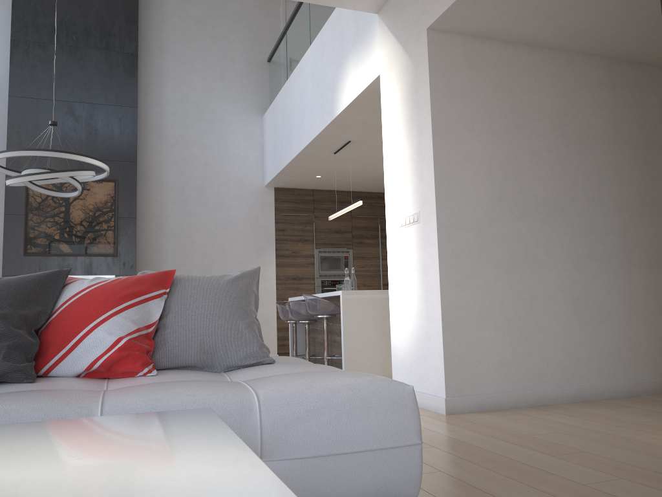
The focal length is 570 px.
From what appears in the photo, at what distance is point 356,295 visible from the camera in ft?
17.4

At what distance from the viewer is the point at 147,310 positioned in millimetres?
2191

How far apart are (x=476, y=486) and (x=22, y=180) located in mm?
4578

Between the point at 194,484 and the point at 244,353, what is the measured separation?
5.36ft

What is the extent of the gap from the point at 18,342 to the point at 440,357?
2440mm

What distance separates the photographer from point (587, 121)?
4193mm

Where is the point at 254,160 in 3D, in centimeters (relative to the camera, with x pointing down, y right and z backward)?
(-127, -111, -830)

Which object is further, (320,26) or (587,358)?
(320,26)

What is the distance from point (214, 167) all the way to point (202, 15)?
225cm

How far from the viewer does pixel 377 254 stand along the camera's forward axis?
8.78m

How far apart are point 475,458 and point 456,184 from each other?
6.10 feet

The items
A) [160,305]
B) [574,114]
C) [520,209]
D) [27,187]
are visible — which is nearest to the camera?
[160,305]

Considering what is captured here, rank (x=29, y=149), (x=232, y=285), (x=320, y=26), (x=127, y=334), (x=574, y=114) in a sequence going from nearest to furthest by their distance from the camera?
(x=127, y=334) < (x=232, y=285) < (x=574, y=114) < (x=29, y=149) < (x=320, y=26)

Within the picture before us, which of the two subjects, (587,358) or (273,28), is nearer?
(587,358)

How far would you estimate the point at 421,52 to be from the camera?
3.88 metres

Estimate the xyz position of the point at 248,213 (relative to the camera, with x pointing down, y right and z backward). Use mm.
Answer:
(-503, -1176, -8182)

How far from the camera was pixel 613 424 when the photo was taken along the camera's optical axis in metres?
3.07

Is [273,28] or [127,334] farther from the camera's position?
[273,28]

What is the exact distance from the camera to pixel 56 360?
2004 millimetres

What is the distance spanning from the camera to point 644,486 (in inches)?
79.1

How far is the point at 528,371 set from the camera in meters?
3.76

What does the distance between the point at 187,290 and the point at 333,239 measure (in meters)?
6.30

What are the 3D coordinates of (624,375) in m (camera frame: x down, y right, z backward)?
(0.89, 2.06, -4.03)
